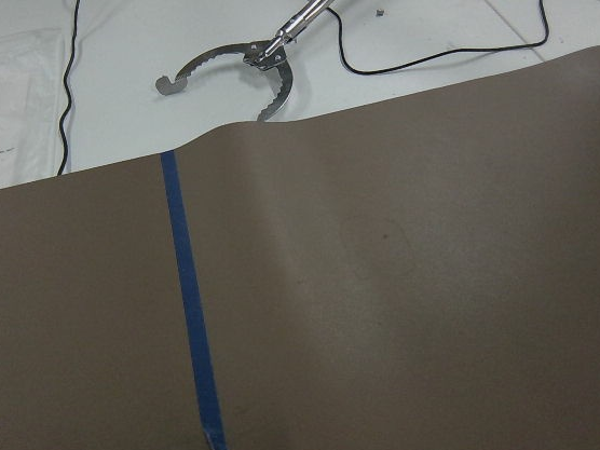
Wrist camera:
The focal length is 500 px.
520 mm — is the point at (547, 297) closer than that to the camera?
Yes
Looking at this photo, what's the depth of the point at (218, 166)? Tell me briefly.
That's 345 mm.
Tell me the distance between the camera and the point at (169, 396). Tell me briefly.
It's 254 mm away.
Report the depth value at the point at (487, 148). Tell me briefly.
Depth: 346 mm.
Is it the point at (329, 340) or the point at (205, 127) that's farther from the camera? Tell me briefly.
The more distant is the point at (205, 127).
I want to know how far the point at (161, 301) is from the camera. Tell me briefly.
I'd estimate 287 mm.
